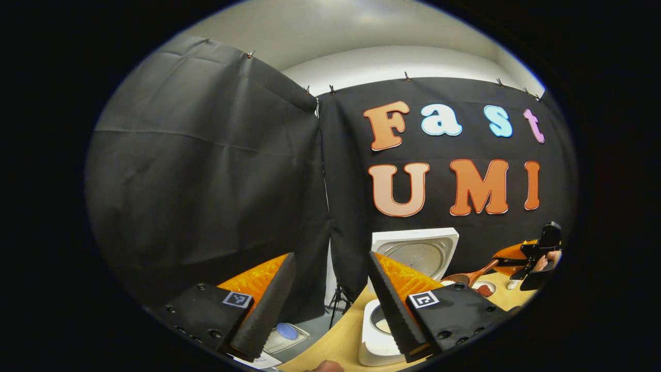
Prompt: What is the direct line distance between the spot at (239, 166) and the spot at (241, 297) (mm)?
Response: Straight line: 545 millimeters.

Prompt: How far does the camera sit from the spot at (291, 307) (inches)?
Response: Roughly 27.1 inches from the viewpoint.

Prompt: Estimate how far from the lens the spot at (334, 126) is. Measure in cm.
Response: It's about 106.1 centimeters away.

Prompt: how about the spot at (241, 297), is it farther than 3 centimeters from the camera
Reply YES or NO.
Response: YES.

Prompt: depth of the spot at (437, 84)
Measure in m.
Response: 0.686 meters, roughly.

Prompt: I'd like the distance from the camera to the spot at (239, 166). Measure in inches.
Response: About 20.1 inches.

